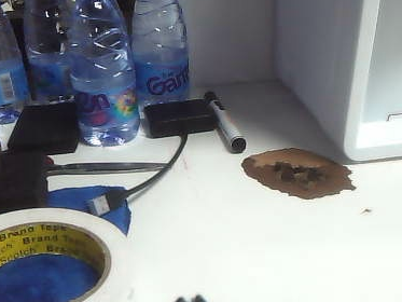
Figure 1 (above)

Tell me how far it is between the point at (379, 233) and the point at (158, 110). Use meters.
0.312 m

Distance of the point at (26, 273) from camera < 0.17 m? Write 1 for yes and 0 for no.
0

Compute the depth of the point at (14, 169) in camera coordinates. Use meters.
The depth is 0.411 m.

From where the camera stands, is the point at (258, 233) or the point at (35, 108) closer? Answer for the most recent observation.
The point at (258, 233), by the look of it.

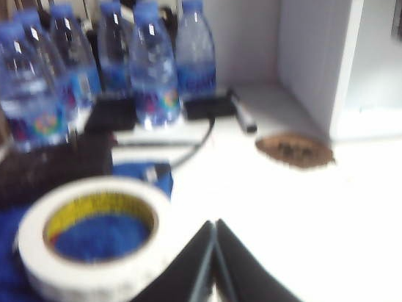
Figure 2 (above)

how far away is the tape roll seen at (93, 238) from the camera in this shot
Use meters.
Approximately 0.297 m.

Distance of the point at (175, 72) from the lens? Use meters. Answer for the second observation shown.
Approximately 0.511 m.

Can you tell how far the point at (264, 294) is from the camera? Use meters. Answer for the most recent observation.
It's about 0.060 m away.

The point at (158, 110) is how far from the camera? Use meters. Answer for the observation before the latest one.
0.603 m, roughly.

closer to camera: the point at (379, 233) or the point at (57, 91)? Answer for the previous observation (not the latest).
The point at (379, 233) is nearer.

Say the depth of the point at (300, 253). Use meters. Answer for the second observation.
It's roughly 0.301 m from the lens.

